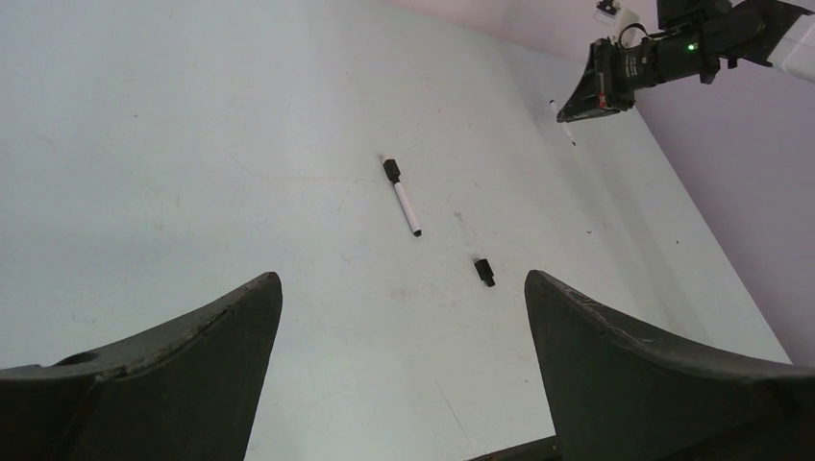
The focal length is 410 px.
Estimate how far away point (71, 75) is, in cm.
40.1
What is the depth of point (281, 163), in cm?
45.3
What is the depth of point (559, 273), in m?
0.557
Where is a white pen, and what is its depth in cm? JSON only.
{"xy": [391, 170], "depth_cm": 50.5}
